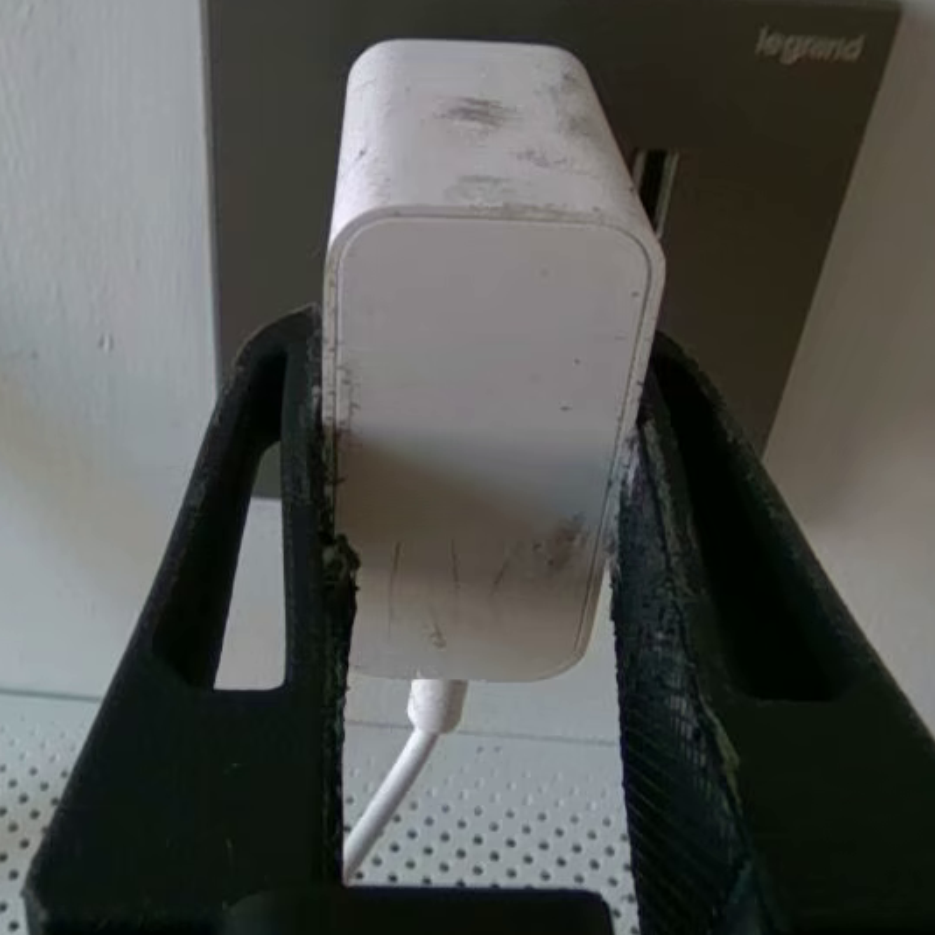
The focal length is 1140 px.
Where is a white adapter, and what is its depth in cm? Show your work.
Position in the image: (491, 370)
Endpoints: (322, 382), (638, 406)
Apparent size = sqrt((638 - 322)**2 + (406 - 382)**2) = 317 px
Physical size ~ 2.9 cm
Depth = focal length * physical size / apparent size = 1140 * 2.9 / 317 = 10.4 cm
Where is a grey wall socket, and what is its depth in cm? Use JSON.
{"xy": [783, 160], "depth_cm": 14.8}
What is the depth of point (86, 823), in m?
0.072
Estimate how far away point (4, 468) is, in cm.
19.3
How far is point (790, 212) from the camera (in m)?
0.152
